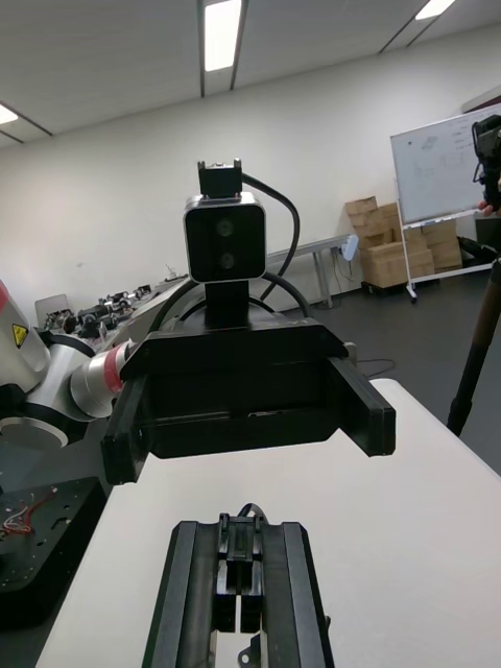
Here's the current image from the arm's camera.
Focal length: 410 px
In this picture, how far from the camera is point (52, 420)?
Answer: 1.4 ft.
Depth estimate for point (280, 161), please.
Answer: 14.8 ft.
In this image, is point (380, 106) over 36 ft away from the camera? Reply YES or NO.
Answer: NO.
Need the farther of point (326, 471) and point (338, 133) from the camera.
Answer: Point (338, 133).
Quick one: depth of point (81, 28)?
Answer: 9.1 ft.
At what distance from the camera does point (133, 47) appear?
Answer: 10.3 ft.
